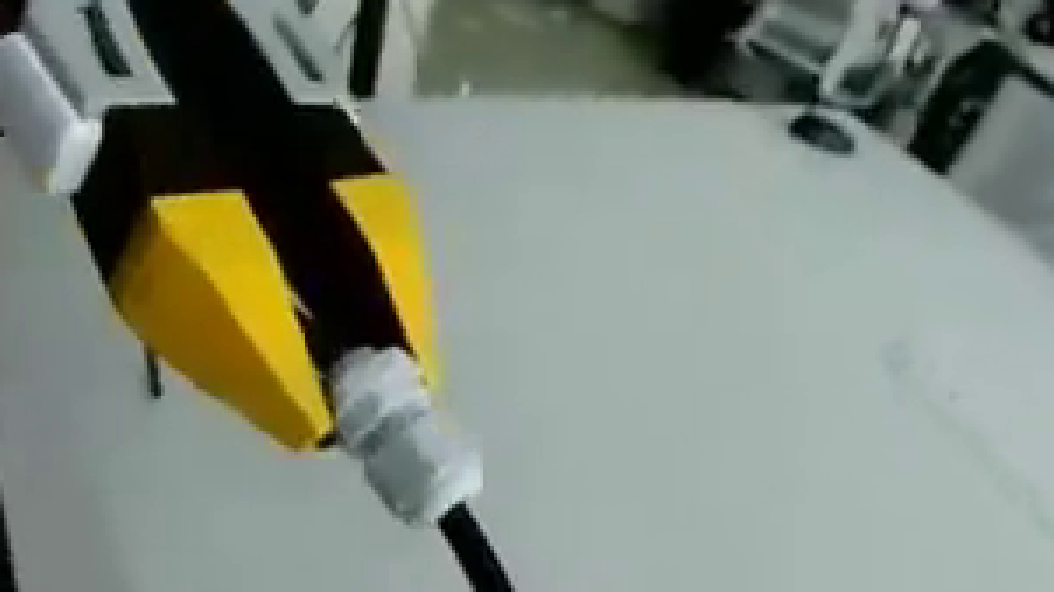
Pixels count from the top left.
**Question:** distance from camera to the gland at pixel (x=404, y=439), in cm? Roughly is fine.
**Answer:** 11 cm

